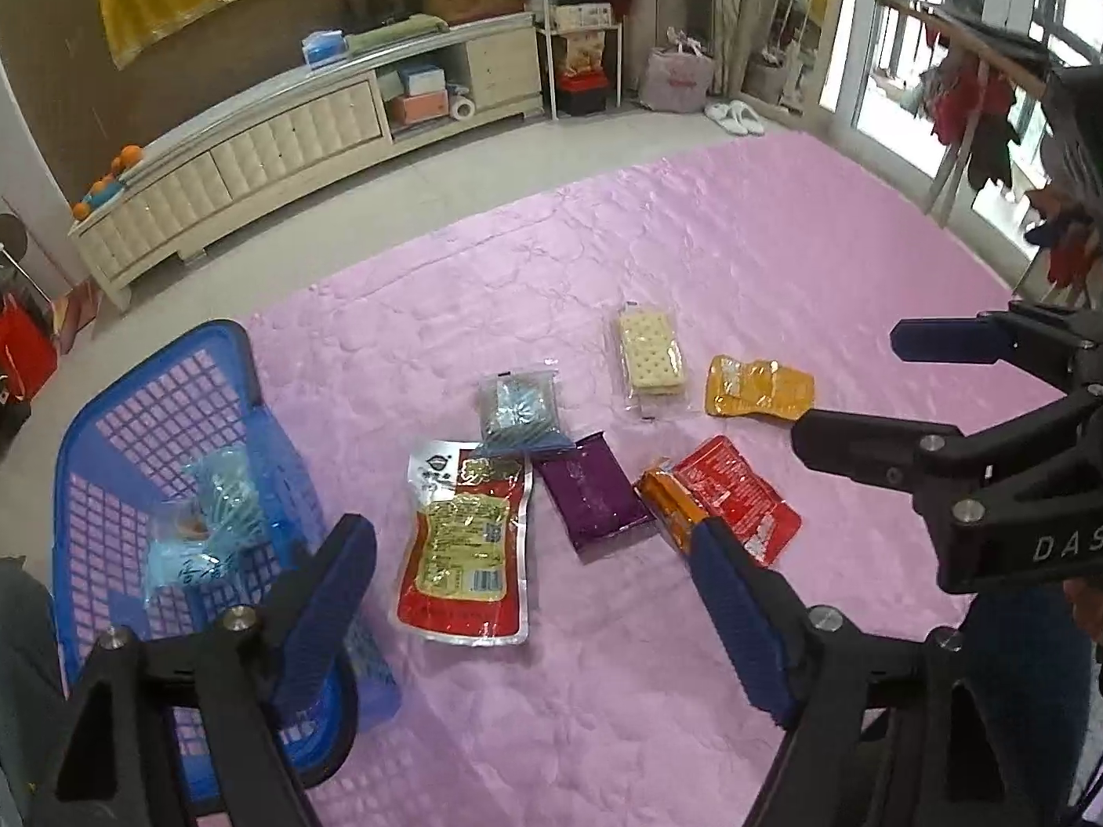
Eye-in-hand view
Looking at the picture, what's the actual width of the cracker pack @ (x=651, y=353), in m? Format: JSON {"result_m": 0.049}
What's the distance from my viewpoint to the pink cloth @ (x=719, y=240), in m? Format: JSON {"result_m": 0.447}
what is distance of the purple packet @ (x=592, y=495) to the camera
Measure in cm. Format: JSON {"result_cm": 30.0}
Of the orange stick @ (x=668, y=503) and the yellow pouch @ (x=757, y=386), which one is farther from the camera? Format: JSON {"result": "yellow pouch"}
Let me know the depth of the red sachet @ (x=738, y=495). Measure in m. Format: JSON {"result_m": 0.289}
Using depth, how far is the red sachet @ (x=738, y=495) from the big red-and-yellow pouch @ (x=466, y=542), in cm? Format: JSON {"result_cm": 17.8}
